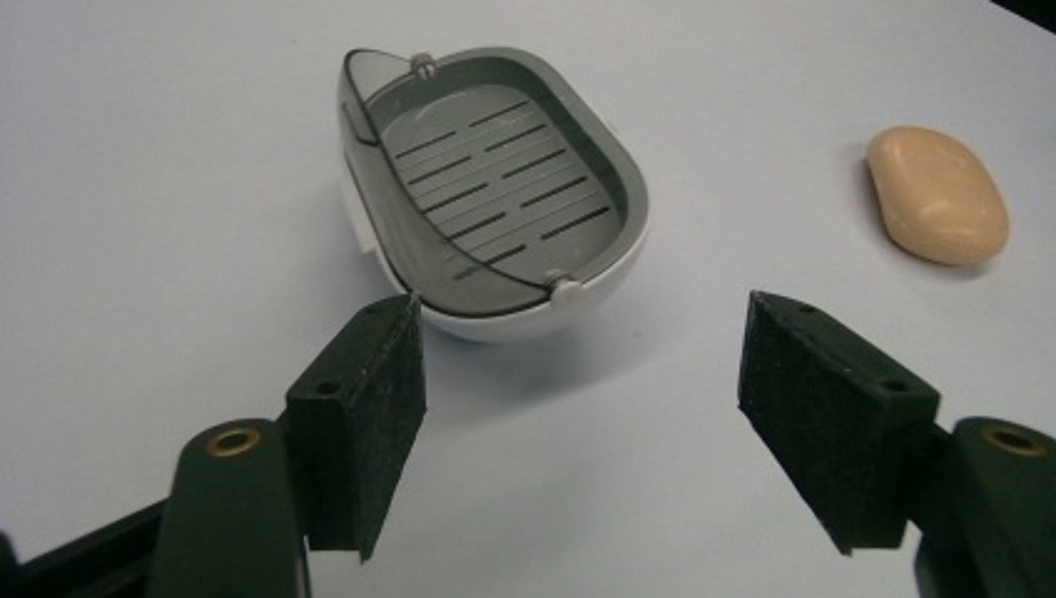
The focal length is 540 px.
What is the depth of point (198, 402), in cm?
16.9
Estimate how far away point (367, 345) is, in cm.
8.3
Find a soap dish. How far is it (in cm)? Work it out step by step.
Location: (499, 188)
Edges: (344, 194), (648, 194)
Apparent size = 648 - 344 = 304 px
Actual size ≈ 10.4 cm
Depth = focal length × actual size / apparent size = 540 × 10.4 / 304 = 18.5 cm
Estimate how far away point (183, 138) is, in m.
0.243
